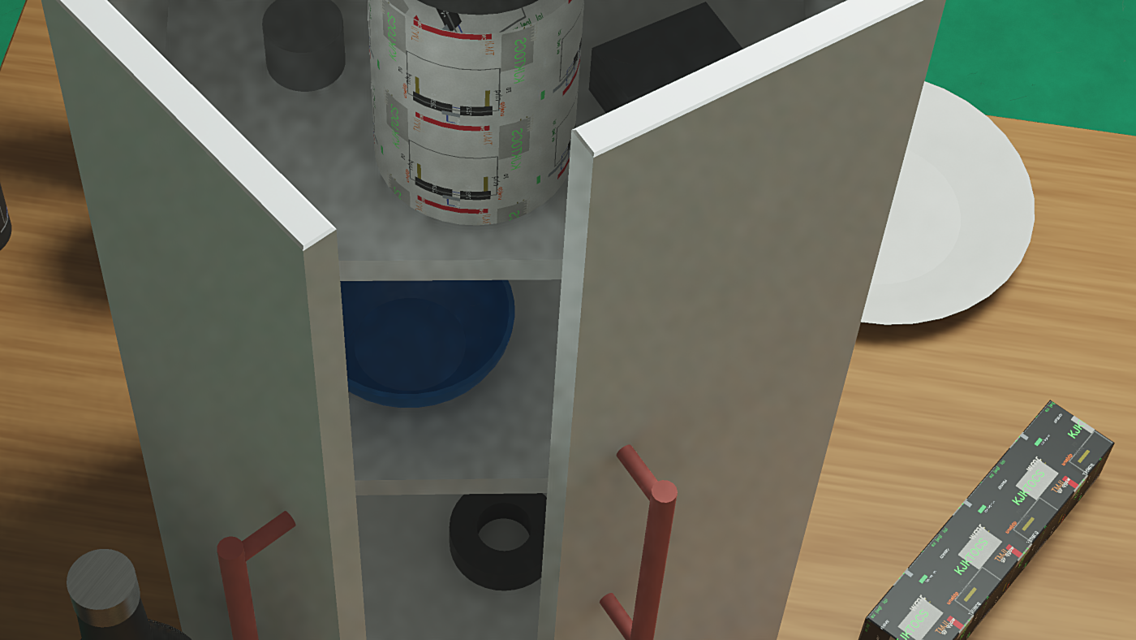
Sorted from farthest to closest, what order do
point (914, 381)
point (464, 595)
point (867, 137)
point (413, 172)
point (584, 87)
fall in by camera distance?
point (914, 381) > point (464, 595) > point (584, 87) > point (413, 172) > point (867, 137)

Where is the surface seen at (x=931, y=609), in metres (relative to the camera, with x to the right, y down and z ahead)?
(0.208, 0.166, 1.293)

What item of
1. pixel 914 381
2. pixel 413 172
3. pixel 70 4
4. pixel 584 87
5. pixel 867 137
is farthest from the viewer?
pixel 914 381

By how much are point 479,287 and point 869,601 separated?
33.0cm

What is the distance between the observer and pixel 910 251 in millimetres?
1481

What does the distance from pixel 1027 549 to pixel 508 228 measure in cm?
47.1

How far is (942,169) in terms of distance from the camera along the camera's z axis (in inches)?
59.83

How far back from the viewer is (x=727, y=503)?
108.2cm

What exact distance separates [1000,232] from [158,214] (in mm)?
763

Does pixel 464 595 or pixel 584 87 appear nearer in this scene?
pixel 584 87

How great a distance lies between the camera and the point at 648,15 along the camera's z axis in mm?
1067

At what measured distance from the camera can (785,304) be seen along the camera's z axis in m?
0.953

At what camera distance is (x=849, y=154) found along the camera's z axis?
34.79 inches

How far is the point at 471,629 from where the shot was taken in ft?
4.272

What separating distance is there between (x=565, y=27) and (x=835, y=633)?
1.774 feet

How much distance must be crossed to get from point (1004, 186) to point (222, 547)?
739 mm

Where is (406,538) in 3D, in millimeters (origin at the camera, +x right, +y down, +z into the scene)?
(-95, 129, 1334)

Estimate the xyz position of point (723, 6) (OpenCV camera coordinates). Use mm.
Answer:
(74, -148, 1072)

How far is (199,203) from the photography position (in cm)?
80.9

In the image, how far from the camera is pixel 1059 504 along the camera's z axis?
1.335 meters

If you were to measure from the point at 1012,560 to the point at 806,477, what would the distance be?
25.1 cm

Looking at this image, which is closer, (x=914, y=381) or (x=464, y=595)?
(x=464, y=595)
